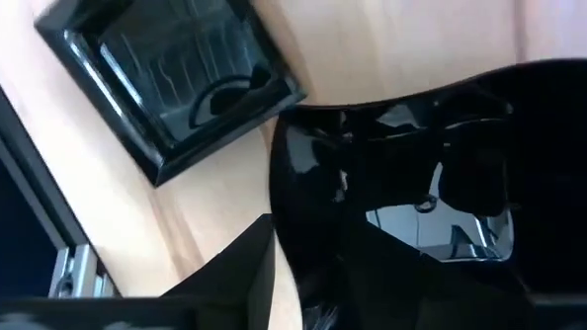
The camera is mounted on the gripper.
Question: which way to nudge the arm for the plate located at x=184, y=68, left or right
Answer: left

Question: on the wrist cam picture how far up or down is the plate located at x=184, y=68 from where the fingers aim
Report lengths in centimetres.
Answer: Offset is 5.2 cm up.

Question: how far ahead along the gripper direction is the plate located at x=184, y=68
Report lengths in centimetres.
Answer: Roughly 1.4 cm ahead of the tips.

